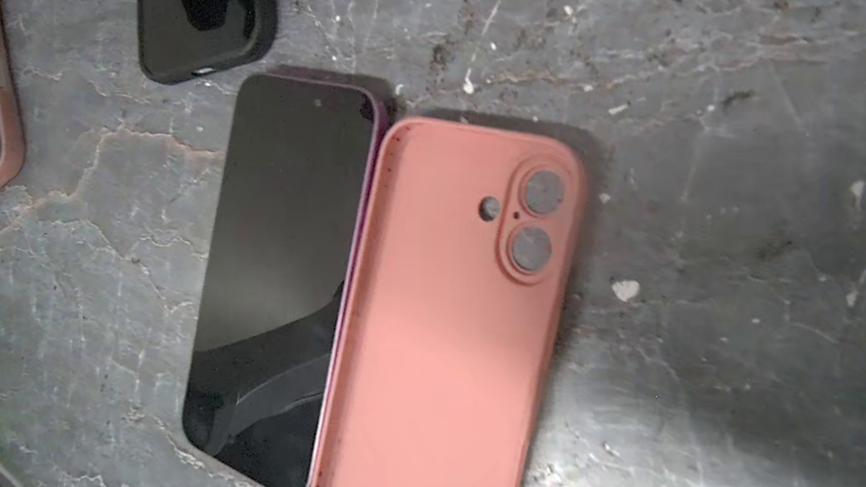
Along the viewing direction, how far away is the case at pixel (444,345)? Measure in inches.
around 8 in
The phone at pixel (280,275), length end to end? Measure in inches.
around 6 in
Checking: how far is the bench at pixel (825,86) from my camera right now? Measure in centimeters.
around 15 cm
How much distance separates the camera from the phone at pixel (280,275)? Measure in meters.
around 0.22 m
